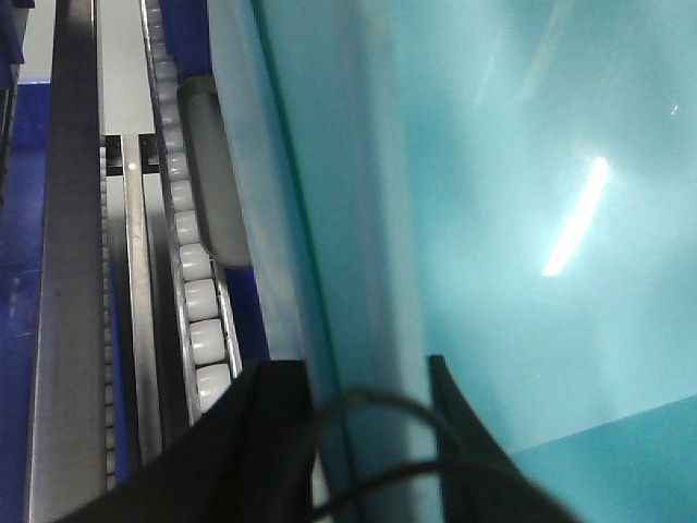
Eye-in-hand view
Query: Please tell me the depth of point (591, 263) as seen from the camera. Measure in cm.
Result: 22.5 centimetres
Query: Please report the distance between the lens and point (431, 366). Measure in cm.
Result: 10.0 centimetres
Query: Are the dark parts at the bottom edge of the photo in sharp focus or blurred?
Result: Blurred
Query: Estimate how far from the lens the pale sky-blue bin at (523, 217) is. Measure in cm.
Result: 22.4 centimetres
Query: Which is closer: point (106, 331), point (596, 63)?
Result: Point (596, 63)
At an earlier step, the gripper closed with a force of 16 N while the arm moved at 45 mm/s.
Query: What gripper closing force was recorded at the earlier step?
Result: 16 N
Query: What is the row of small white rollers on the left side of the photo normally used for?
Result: Letting items slide or roll along
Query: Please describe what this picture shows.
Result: The picture shows a close view of a smooth, light teal plastic surface with a raised edge, beside metal rails and a row of white rollers on the left, with dark, out-of-focus parts at the bottom.
